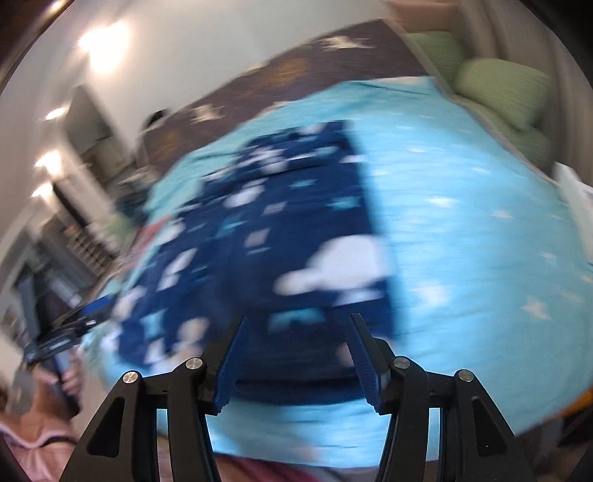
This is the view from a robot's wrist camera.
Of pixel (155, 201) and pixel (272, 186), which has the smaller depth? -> Pixel (272, 186) is nearer the lens.
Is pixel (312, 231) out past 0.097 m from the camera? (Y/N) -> Y.
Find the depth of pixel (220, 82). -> Its depth is about 1.110 m.
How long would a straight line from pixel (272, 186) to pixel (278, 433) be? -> Best guess: 0.331 m.
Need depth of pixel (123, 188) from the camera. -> It's roughly 1.142 m from the lens.
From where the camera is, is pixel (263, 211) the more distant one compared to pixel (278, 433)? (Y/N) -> Y.
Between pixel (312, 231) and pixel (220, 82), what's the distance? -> Looks like 1.518 m.
